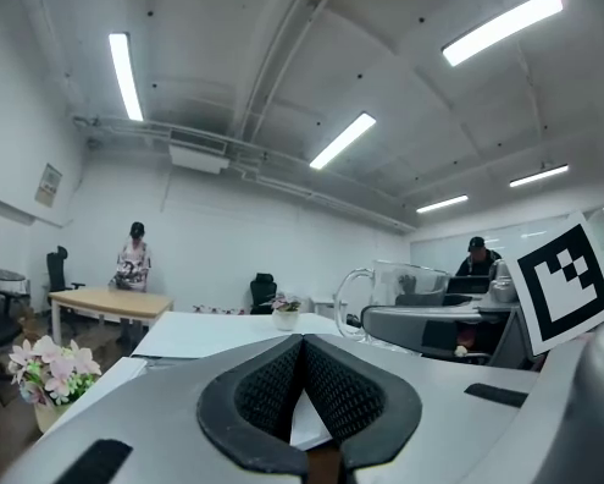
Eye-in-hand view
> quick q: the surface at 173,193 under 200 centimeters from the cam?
no
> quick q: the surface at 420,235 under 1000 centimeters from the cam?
yes
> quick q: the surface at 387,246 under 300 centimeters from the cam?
no
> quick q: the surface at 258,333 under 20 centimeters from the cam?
no
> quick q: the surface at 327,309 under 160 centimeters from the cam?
no
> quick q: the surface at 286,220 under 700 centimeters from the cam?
yes
